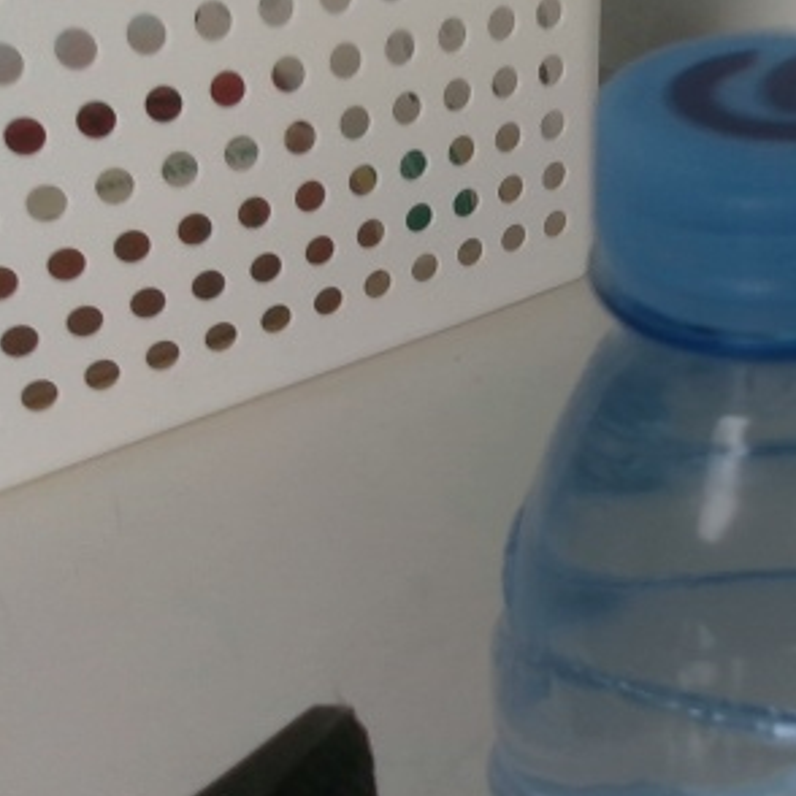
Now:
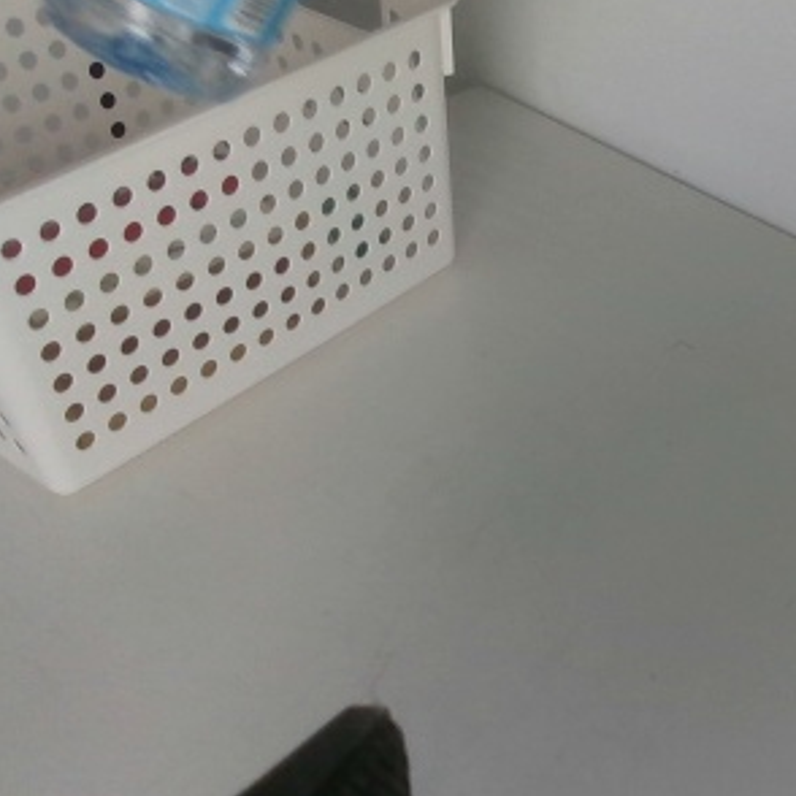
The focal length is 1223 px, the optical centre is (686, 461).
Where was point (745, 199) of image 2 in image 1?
out of view
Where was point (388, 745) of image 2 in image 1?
on the gripper
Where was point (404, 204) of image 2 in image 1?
[521, 175]
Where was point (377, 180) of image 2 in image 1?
[475, 121]
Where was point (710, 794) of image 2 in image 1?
out of view
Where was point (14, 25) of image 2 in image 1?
out of view
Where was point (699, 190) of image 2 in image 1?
out of view
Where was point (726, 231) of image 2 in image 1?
out of view
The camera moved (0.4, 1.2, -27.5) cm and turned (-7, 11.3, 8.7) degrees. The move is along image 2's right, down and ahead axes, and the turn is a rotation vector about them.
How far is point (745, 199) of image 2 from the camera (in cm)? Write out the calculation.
Match in image 1: out of view, so can't triangulate
Depth ≈ 71.4 cm
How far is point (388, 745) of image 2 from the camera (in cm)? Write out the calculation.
Match in image 1: it moves with the camera, so can't triangulate
Depth ≈ 10.9 cm
